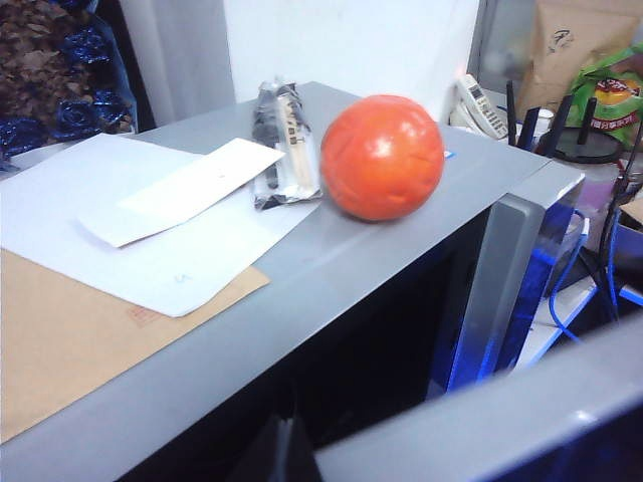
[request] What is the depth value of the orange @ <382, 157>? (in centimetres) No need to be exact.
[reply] About 25 centimeters.
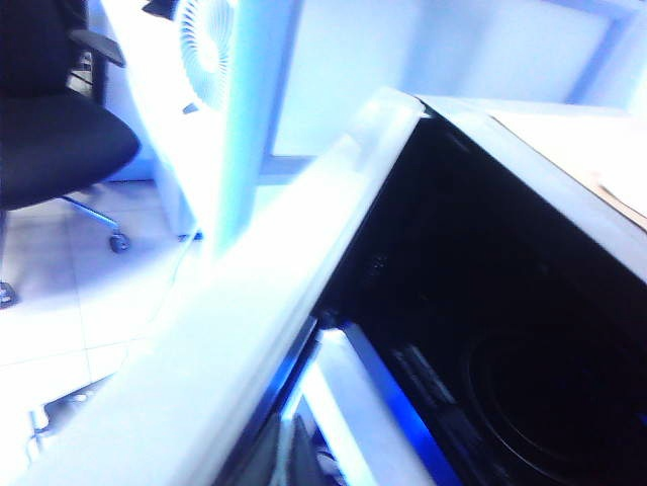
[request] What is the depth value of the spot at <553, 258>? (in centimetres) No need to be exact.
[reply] About 25 centimeters.
